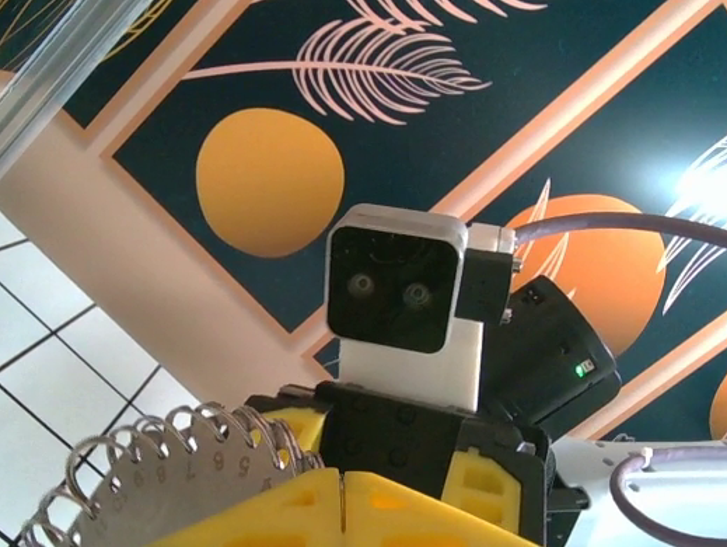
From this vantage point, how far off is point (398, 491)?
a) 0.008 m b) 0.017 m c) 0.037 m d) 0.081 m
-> d) 0.081 m
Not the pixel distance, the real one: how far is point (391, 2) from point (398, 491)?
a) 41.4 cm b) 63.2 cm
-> b) 63.2 cm
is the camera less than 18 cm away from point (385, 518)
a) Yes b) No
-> a) Yes
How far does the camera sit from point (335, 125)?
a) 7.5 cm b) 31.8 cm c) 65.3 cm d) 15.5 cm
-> c) 65.3 cm
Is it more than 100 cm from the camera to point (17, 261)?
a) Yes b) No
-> b) No
